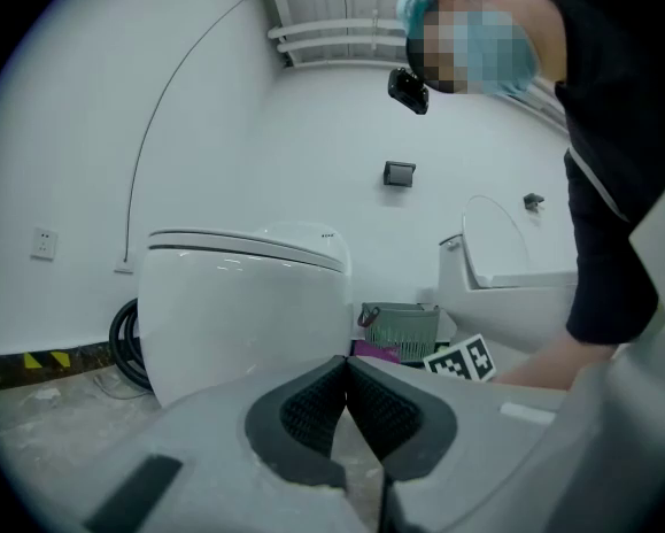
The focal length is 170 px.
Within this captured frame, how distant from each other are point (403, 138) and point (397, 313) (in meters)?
1.174

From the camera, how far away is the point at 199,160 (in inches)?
30.17

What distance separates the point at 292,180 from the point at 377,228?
625 millimetres

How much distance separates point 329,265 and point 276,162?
116.5 cm

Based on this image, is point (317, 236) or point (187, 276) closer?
point (187, 276)

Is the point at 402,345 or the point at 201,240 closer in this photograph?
the point at 201,240

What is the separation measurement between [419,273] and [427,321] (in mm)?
390

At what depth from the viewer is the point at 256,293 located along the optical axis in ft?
0.588

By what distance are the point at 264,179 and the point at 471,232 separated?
1225mm

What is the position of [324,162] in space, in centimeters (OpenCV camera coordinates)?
(-5.9, -68.1, 104.6)

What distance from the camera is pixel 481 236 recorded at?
55.0 cm

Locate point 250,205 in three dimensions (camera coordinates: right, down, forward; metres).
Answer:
(-0.544, -0.410, 1.079)

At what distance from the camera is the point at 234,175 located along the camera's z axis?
42.87 inches

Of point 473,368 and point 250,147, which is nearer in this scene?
point 473,368

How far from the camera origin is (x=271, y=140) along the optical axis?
112.7 centimetres

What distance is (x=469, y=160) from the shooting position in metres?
0.923

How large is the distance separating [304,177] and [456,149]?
1100 mm

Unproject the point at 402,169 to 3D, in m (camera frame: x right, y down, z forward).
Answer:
(0.394, -0.564, 0.880)

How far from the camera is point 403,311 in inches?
22.24

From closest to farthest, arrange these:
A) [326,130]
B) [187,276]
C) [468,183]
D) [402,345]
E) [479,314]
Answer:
[187,276] < [479,314] < [402,345] < [468,183] < [326,130]

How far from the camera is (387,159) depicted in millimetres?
994

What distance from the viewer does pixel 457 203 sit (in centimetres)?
90.7

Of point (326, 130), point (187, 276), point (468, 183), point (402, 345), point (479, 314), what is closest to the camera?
point (187, 276)
